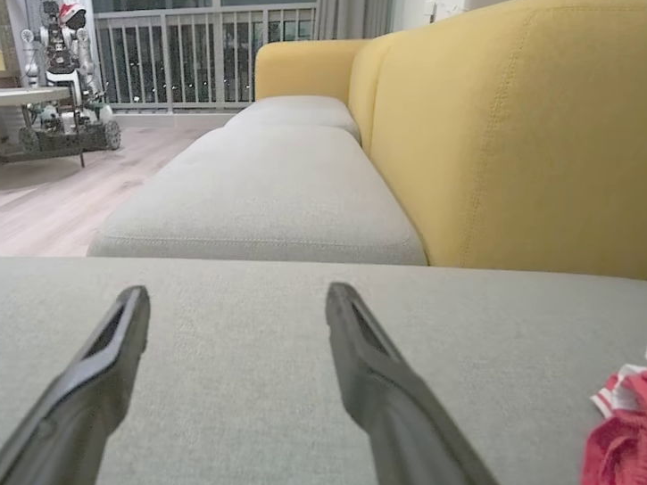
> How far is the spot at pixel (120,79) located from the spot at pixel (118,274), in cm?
422.6
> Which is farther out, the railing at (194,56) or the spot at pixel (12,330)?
railing at (194,56)
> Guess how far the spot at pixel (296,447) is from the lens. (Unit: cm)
26.3
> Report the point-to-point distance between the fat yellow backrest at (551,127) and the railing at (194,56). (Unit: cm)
392.3
